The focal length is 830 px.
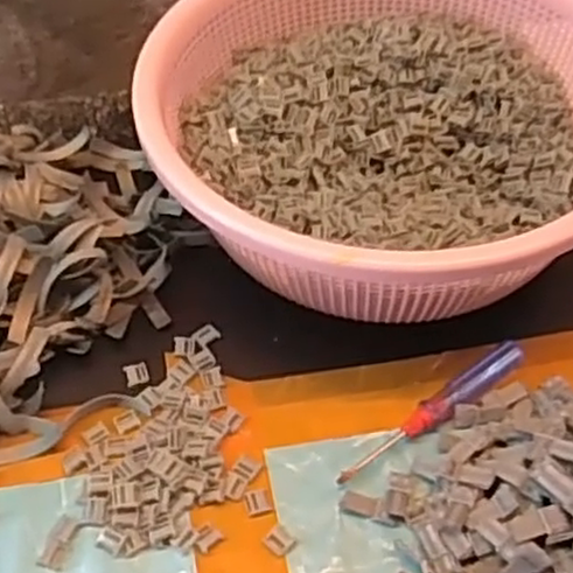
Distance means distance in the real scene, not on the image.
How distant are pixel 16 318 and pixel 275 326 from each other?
14.3 centimetres

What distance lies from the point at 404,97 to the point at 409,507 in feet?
0.84

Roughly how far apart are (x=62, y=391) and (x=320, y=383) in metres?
0.14

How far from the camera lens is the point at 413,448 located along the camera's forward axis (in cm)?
42.2

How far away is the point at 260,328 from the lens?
469mm

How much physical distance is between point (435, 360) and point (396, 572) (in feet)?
0.39

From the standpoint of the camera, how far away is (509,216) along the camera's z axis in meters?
0.47

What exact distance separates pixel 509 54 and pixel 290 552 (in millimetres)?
332

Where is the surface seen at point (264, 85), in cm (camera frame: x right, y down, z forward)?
(-1.3, -12.0, 49.8)

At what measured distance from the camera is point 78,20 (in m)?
0.56

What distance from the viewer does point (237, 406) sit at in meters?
0.44

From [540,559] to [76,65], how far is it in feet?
1.44

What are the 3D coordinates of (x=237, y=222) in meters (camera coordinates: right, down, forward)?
(-0.023, -0.031, 0.396)

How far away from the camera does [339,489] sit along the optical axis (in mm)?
405

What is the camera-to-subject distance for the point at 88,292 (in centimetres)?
46.4

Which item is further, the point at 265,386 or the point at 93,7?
the point at 93,7

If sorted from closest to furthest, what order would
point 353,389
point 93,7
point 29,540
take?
point 29,540, point 353,389, point 93,7

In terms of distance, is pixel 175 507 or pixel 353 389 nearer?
pixel 175 507

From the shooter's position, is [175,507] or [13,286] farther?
[13,286]

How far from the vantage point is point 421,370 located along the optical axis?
444mm

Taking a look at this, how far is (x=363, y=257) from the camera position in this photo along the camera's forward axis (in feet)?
1.22

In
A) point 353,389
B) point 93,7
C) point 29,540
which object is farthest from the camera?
point 93,7

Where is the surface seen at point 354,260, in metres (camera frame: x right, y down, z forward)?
(0.030, -0.012, 0.373)
